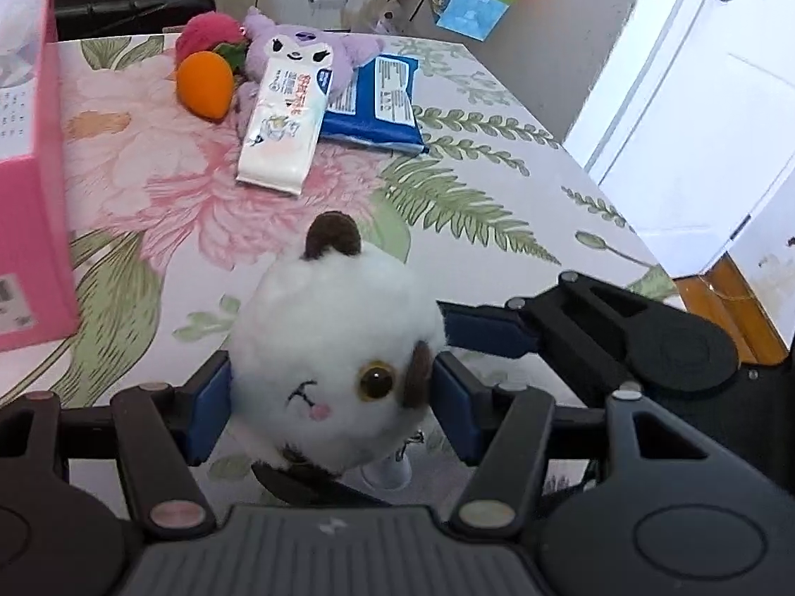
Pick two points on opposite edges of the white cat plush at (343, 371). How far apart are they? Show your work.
True size ≈ 6.0 cm
Edges: (253, 296), (413, 430)
Size in pixels = √((413 - 253)² + (430 - 296)²) = 209 px
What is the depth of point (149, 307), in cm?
24.4
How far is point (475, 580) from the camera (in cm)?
4.7
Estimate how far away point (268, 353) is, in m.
0.138
